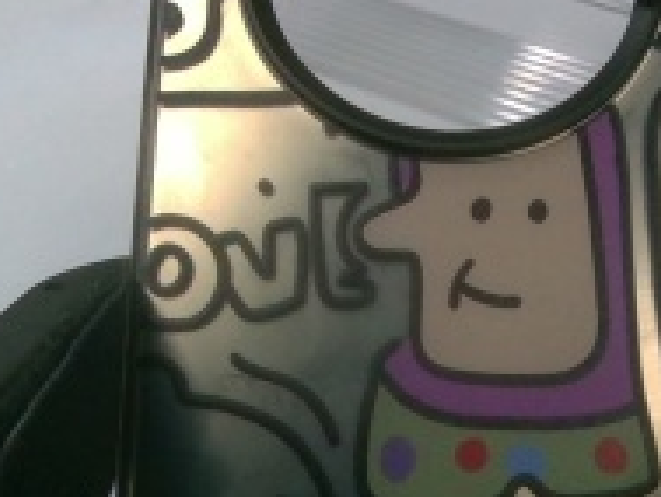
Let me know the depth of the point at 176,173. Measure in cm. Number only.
8.5
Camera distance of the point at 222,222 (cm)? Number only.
8.4
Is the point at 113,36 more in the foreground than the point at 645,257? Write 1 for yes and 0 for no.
0
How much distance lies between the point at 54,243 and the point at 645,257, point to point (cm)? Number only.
23.4
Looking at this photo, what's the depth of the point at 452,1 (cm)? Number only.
43.5
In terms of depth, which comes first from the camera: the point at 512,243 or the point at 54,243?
point at 512,243
